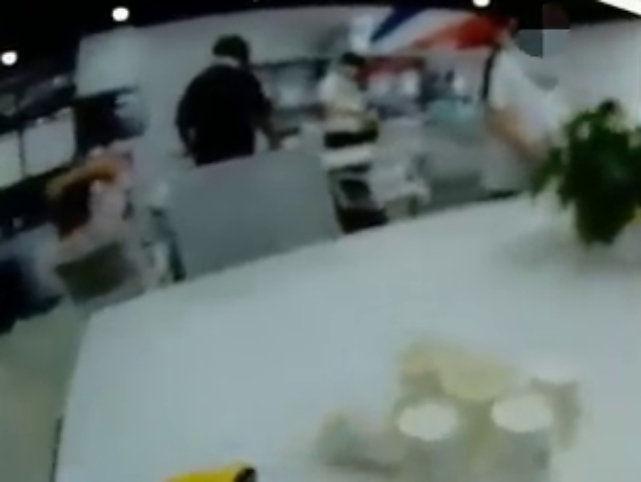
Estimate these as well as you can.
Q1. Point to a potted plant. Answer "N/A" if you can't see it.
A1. x=612, y=168

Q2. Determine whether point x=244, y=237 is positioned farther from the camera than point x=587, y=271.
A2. yes

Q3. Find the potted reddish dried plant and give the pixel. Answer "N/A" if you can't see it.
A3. N/A

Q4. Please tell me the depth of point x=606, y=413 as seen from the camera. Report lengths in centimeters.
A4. 38.7cm

